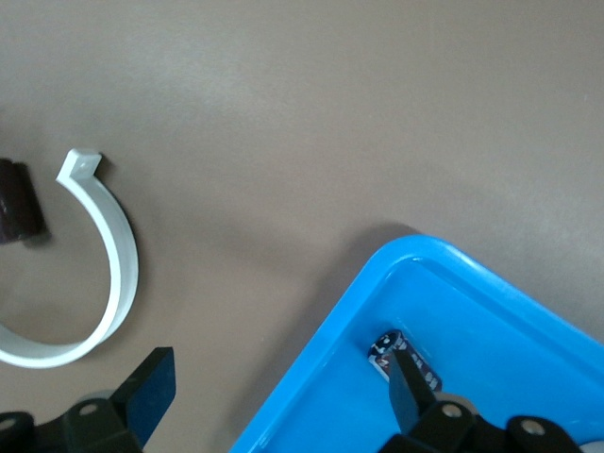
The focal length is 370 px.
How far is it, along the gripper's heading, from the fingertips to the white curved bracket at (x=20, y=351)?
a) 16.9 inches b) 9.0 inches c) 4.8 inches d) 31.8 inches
c)
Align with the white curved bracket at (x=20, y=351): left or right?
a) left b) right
a)
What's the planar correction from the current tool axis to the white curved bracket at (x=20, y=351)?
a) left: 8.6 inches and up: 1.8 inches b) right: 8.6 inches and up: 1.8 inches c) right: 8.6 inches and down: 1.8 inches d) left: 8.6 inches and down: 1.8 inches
d)
